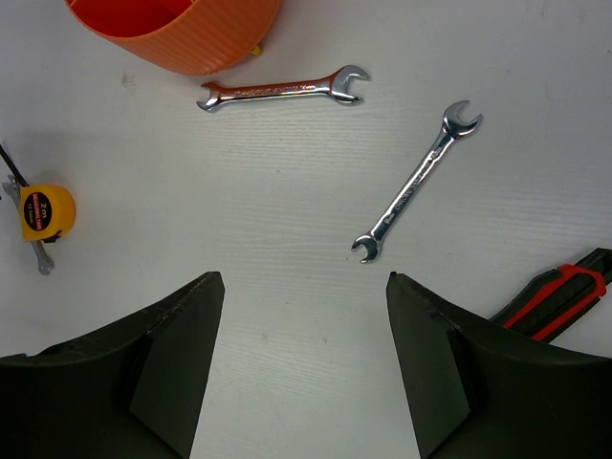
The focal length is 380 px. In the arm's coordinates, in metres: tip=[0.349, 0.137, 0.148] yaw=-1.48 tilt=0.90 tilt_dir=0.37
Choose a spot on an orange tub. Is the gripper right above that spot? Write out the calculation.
Orange tub: pixel (192, 48)
Where the gripper would land: (368, 254)
Offset right in the picture ≈ -0.107 m
Offset up in the picture ≈ 0.144 m
Picture right, in the arm's axes = (cos(yaw), sin(yaw)) = (cos(-1.48), sin(-1.48)) = (0.091, -0.996)
Picture up, in the arm's axes = (-sin(yaw), cos(yaw)) = (0.996, 0.091)
Move = offset right × picture right + offset up × picture up = -0.107 × (0.091, -0.996) + 0.144 × (0.996, 0.091) = (0.134, 0.120) m
New position = tip + move = (0.349, 0.137) + (0.134, 0.120) = (0.483, 0.257) m
Distance to move = √(0.134² + 0.120²) = 0.180 m
Lined up (within 0.02 m)? 0.180 ≥ 0.02, so no
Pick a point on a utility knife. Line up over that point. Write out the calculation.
Utility knife: pixel (555, 296)
Where the gripper would land: (368, 254)
Offset right in the picture ≈ 0.119 m
Offset up in the picture ≈ -0.023 m
Picture right, in the arm's axes = (cos(yaw), sin(yaw)) = (cos(-1.48), sin(-1.48)) = (0.091, -0.996)
Picture up, in the arm's axes = (-sin(yaw), cos(yaw)) = (0.996, 0.091)
Move = offset right × picture right + offset up × picture up = 0.119 × (0.091, -0.996) + (-0.023) × (0.996, 0.091) = (-0.012, -0.121) m
New position = tip + move = (0.349, 0.137) + (-0.012, -0.121) = (0.337, 0.016) m
Distance to move = √((-0.012)² + (-0.121)²) = 0.122 m
Lined up to begin with (within 0.02 m)? 0.122 ≥ 0.02, so no
